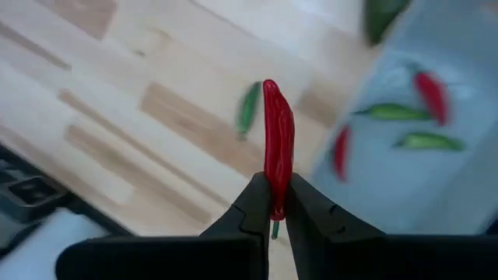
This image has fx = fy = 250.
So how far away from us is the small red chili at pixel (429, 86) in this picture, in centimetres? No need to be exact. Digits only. 23
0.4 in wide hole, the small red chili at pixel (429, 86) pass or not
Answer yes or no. no
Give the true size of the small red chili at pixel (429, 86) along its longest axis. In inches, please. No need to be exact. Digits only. 2
